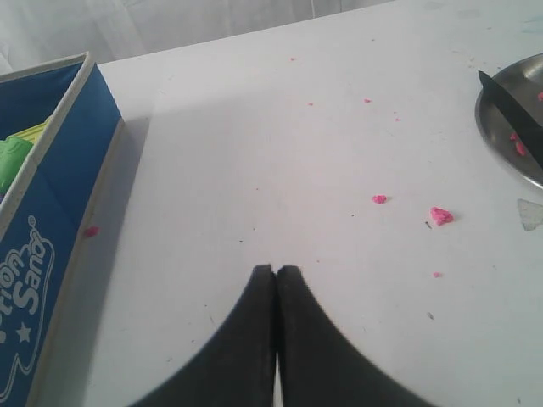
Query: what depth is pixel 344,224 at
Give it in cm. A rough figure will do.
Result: The camera is 30 cm from pixel 344,224.
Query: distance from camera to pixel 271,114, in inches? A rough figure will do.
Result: 18 in, roughly.
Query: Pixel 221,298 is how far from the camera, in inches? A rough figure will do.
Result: Somewhere near 11 in.
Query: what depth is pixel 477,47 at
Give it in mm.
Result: Roughly 486 mm.
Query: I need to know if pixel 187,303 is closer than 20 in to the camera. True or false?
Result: true
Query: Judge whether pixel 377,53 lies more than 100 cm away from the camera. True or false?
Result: false
